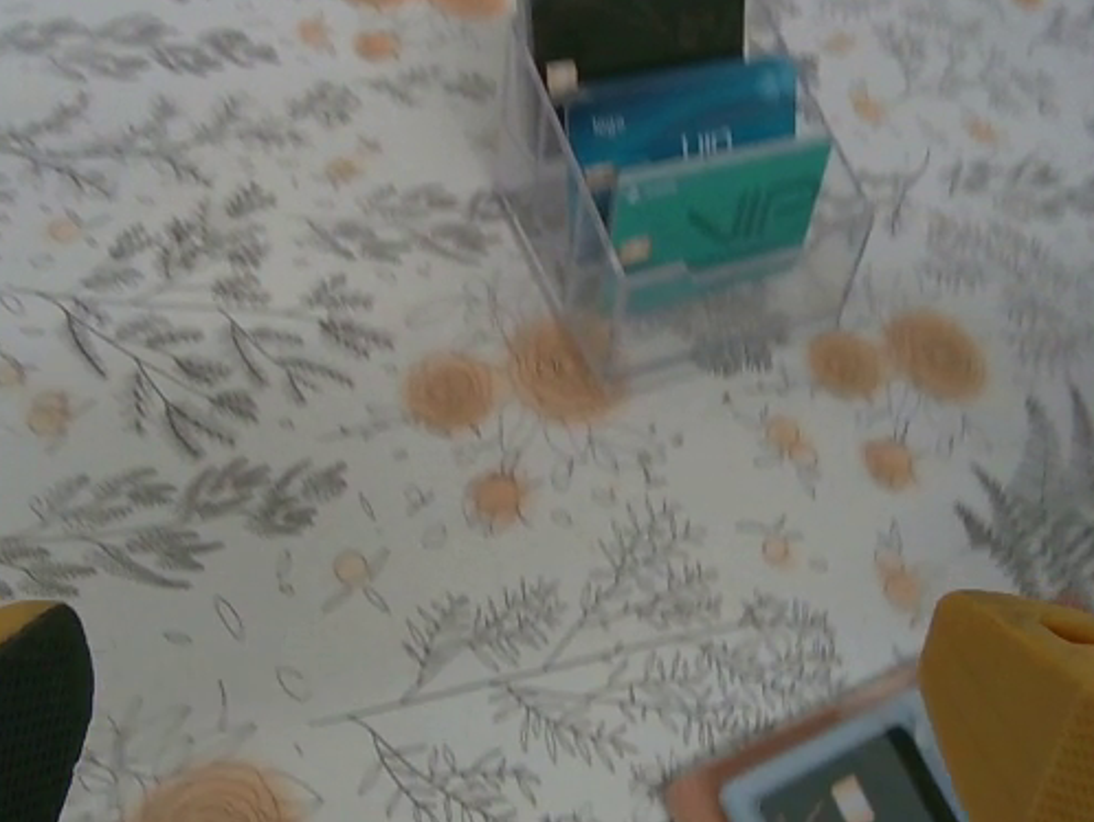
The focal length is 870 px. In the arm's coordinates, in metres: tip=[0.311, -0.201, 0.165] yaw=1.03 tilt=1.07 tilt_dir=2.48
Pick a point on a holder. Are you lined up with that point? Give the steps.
Holder: pixel (824, 801)
Going straight down, the gripper lands at: (384, 800)
Error right in the image ≈ 0.116 m
Error up in the image ≈ 0.000 m
Image right, in the arm's axes = (cos(yaw), sin(yaw)) = (cos(1.03), sin(1.03)) = (0.515, 0.857)
Image up, in the arm's axes = (-sin(yaw), cos(yaw)) = (-0.857, 0.515)
Move = error right · image right + error up · image up = 0.116 · (0.515, 0.857) + 0.000 · (-0.857, 0.515) = (0.060, 0.099) m
New position = tip + move = (0.311, -0.201) + (0.060, 0.099) = (0.371, -0.102) m
Length of the move = √(0.060² + 0.099²) = 0.116 m
Lined up (within 0.02 m)? 0.116 ≥ 0.02, so no
